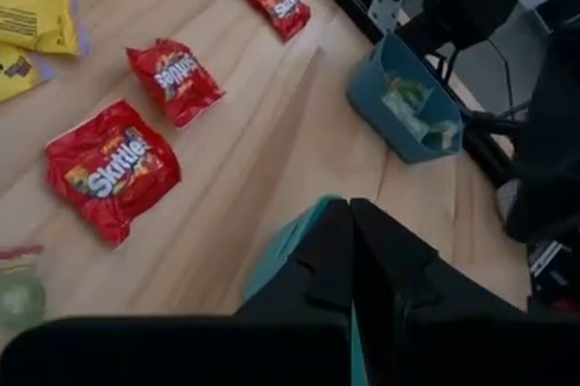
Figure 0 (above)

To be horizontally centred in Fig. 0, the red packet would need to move right.
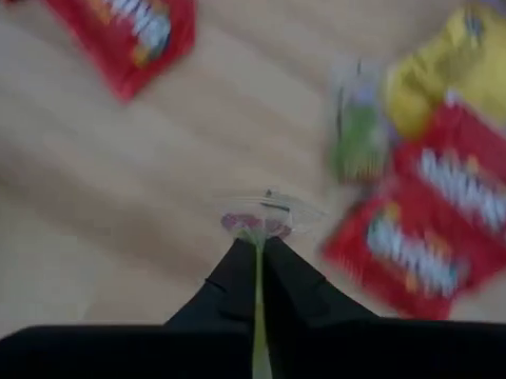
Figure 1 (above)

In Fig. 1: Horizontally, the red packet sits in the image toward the right.
